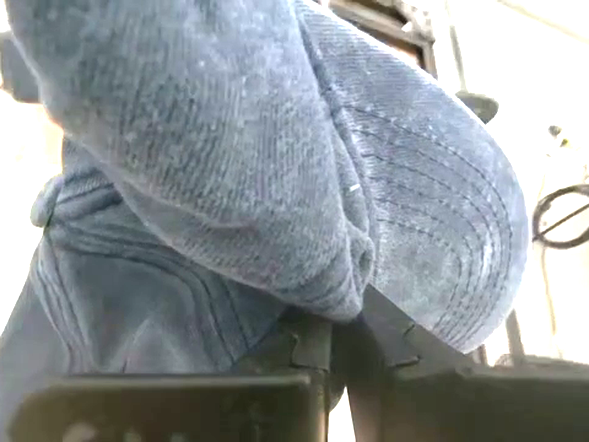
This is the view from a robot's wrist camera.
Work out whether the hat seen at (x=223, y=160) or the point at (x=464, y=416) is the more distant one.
the hat seen at (x=223, y=160)
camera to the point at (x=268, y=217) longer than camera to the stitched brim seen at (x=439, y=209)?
no
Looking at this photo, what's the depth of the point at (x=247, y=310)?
about 8.8 centimetres
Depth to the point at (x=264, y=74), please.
about 7.5 centimetres
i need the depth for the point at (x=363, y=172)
about 10.9 centimetres
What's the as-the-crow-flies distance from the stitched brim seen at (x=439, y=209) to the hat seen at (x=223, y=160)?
about 7.8 centimetres
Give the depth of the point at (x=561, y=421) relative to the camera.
about 3.5 centimetres
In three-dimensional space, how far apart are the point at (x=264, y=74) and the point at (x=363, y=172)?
about 4.5 centimetres
